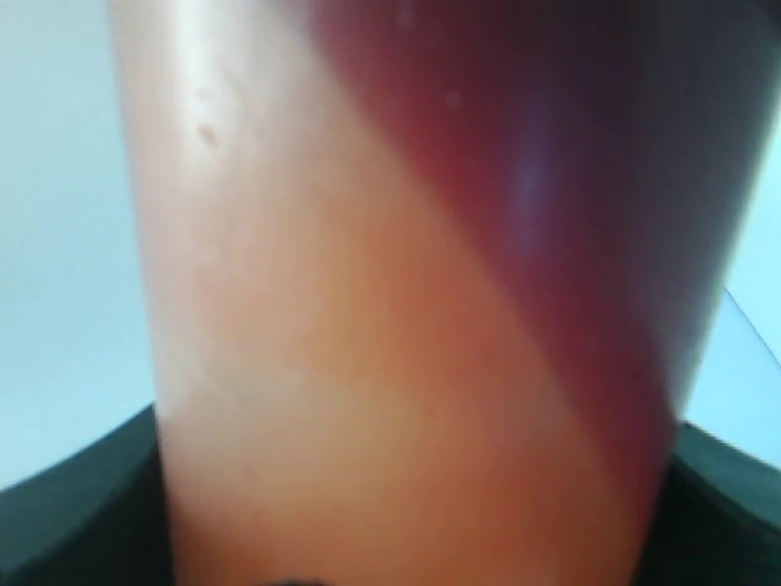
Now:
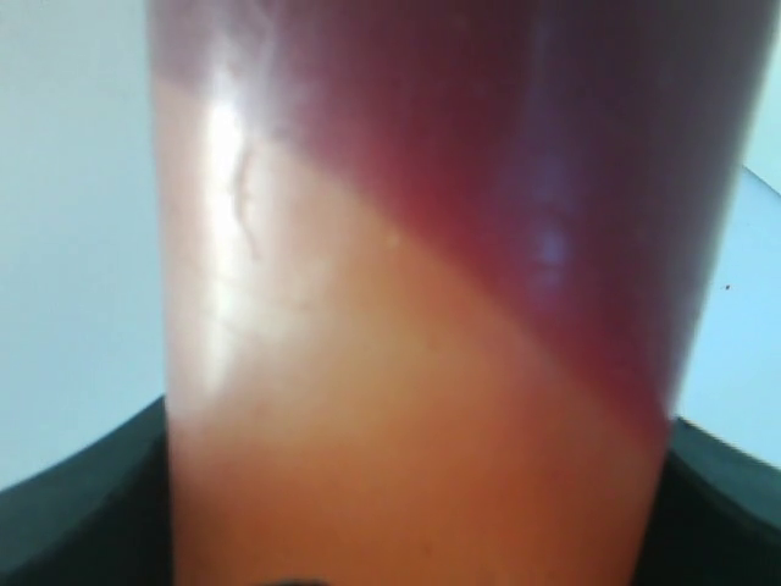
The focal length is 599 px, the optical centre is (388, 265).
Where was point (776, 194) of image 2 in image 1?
[737, 311]
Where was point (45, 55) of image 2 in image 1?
out of view
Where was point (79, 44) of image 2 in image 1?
out of view
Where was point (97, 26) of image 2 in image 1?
out of view
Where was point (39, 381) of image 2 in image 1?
out of view
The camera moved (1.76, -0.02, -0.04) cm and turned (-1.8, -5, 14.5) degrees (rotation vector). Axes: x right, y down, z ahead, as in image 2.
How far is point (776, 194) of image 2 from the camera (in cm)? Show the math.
Same point in image 1: (737, 311)
Lens distortion: small
Without the rotation = (737, 311) rotated by (1.8, 5, -14.5) degrees = (809, 194)
Parallax in x = 809 - 776 = 33 px
Pixels from centre = 809 - 388 = 421 px
Depth = (focal length × move right - pixels from centre × move ahead) / parallax = (599 × 1.76 - 421 × (-0.04)) / 33 = (1054.24 - (-16.84)) / 33 = 1071.08 / 33 = 32.5 cm
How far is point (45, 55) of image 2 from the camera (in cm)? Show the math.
Same point in image 1: out of view, so can't triangulate
Depth ≈ 26.0 cm
